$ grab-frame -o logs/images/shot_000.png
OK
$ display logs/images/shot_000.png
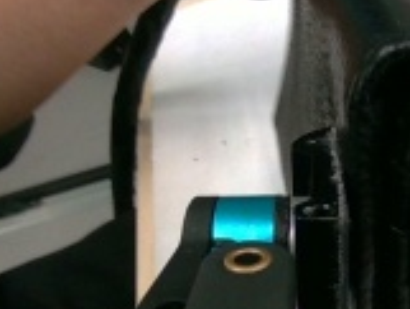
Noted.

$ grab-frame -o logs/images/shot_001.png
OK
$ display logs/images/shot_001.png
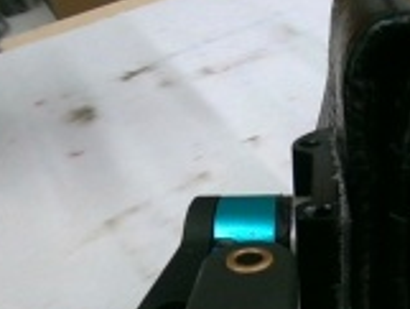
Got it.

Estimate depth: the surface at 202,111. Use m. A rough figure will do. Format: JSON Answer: {"answer_m": 0.47}
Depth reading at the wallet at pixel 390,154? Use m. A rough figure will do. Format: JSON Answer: {"answer_m": 0.09}
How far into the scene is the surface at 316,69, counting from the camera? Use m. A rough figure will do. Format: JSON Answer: {"answer_m": 0.48}
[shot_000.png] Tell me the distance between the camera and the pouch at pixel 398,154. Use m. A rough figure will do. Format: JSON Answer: {"answer_m": 0.09}
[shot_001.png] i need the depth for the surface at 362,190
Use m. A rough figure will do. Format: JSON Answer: {"answer_m": 0.09}
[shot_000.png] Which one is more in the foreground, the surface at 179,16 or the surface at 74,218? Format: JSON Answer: {"answer": "surface at 179,16"}
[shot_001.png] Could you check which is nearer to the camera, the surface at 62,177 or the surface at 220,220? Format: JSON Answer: {"answer": "surface at 220,220"}
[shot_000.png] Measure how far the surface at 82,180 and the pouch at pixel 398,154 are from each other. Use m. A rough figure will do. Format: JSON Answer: {"answer_m": 1.55}
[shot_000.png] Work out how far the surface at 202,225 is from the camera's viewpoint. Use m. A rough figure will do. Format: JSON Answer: {"answer_m": 0.09}
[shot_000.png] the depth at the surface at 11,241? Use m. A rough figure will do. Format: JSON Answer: {"answer_m": 1.53}
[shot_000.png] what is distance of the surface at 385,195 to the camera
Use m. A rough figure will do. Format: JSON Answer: {"answer_m": 0.09}
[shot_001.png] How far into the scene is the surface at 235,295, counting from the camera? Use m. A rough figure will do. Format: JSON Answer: {"answer_m": 0.07}
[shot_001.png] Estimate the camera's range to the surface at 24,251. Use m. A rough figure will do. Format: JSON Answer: {"answer_m": 0.38}
